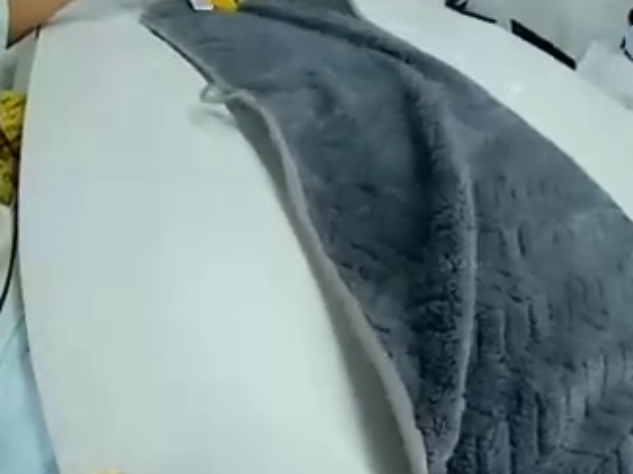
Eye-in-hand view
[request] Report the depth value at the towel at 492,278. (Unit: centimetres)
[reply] 21 cm, roughly.
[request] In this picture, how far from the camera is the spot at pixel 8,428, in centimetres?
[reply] The depth is 29 cm.
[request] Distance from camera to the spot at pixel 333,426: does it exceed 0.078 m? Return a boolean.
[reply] true
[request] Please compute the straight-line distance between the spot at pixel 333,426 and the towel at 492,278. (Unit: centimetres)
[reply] I get 13 cm.
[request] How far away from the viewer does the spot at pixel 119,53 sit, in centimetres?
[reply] That's 38 cm.
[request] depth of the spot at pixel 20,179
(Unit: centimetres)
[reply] Maybe 21 cm.
